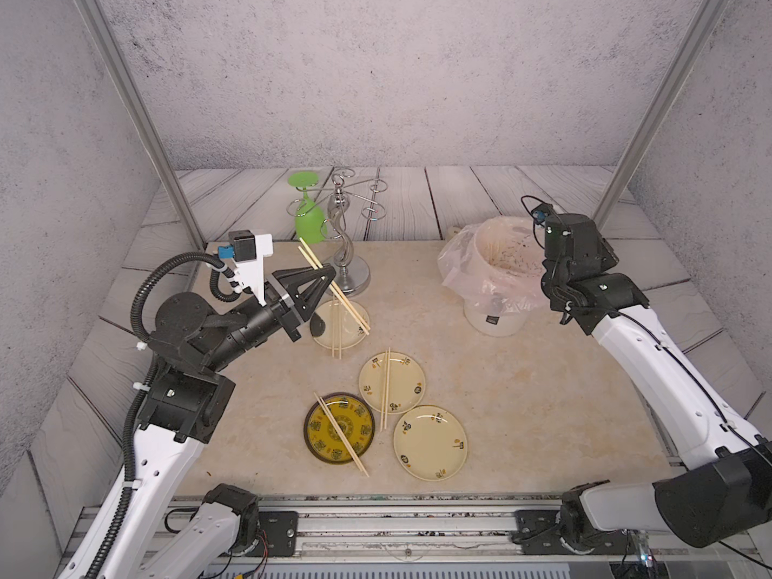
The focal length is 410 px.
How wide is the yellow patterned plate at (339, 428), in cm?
14.4
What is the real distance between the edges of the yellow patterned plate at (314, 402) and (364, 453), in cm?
15.2
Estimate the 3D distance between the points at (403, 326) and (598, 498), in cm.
54.4
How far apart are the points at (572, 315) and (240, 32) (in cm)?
82.1
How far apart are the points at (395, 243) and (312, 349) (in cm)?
43.7
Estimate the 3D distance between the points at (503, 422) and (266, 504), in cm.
52.3
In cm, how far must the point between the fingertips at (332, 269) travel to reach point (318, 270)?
2.4
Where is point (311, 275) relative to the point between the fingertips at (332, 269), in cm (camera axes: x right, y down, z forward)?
-2.6, 0.9, -2.2
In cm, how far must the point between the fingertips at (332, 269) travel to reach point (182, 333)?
21.1
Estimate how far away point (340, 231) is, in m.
1.019
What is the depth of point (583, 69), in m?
0.892
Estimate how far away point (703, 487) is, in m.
0.403
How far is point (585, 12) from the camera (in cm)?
81.2
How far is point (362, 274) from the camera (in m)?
1.150
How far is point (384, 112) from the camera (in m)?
0.967
